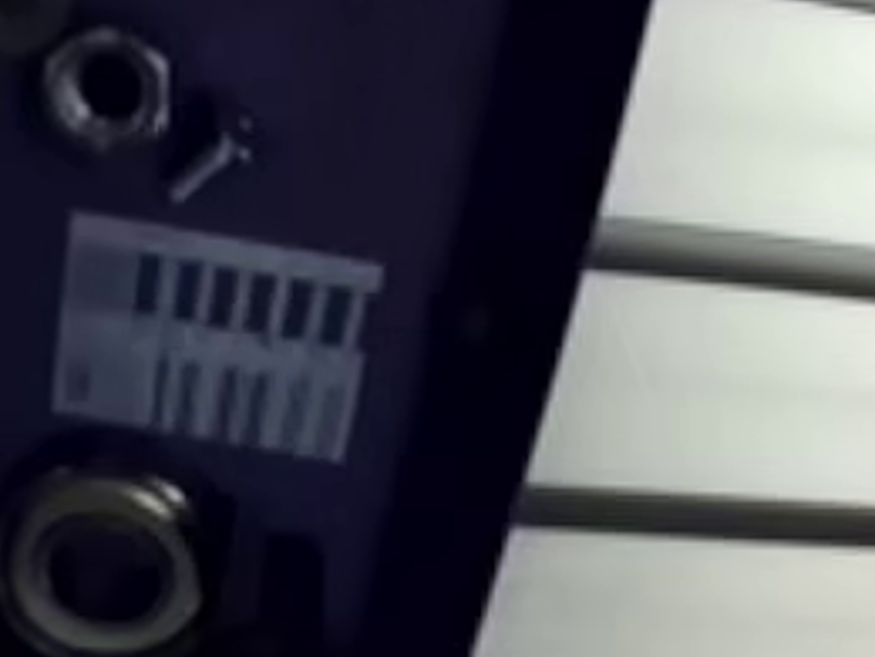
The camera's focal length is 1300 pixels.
Question: What's the z-distance of the white label at x=210, y=325 from the camera in meters? Just the number.
Answer: 0.208

Question: From end to end, how long is the white label at x=210, y=325 in meters? Just the number.
Answer: 0.049

